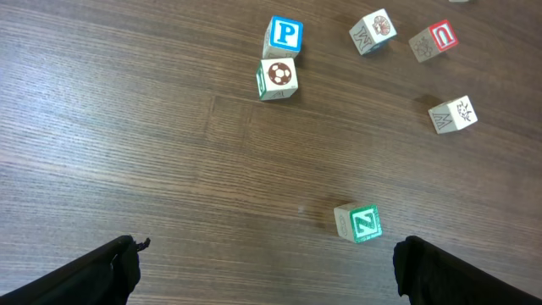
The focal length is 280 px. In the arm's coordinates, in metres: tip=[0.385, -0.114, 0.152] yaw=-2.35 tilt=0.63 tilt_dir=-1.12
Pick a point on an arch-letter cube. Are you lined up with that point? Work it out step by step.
Arch-letter cube: pixel (283, 38)
Spot straight below the gripper: (227, 211)
Error right in the picture ≈ 0.043 m
Error up in the picture ≈ 0.157 m
Picture right, in the arm's axes = (cos(yaw), sin(yaw)) = (cos(-2.35), sin(-2.35)) = (-0.703, -0.711)
Picture up, in the arm's axes = (-sin(yaw), cos(yaw)) = (0.711, -0.703)
Move = error right * picture right + error up * picture up = 0.043 * (-0.703, -0.711) + 0.157 * (0.711, -0.703) = (0.081, -0.141) m
Target = tip + move = (0.385, -0.114) + (0.081, -0.141) = (0.466, -0.255) m
Distance to move = sqrt(0.081^2 + (-0.141)^2) = 0.163 m
Lined up (within 0.02 m)? 0.163 >= 0.02, so no
